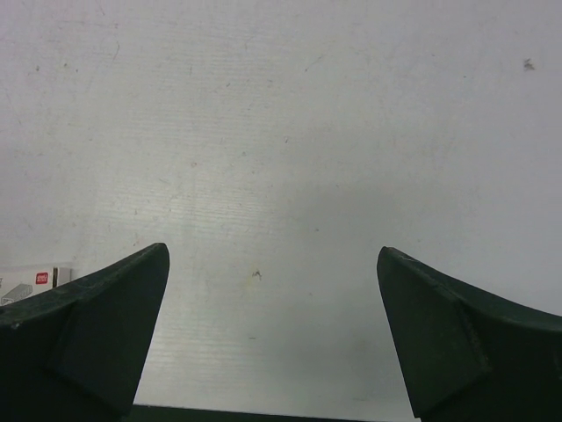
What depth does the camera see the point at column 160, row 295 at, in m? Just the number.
0.138
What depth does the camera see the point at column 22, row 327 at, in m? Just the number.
0.064
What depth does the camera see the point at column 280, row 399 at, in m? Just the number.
0.267
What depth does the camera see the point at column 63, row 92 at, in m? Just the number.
0.296
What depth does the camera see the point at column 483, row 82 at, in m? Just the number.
0.313
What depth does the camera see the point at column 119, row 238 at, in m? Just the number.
0.280
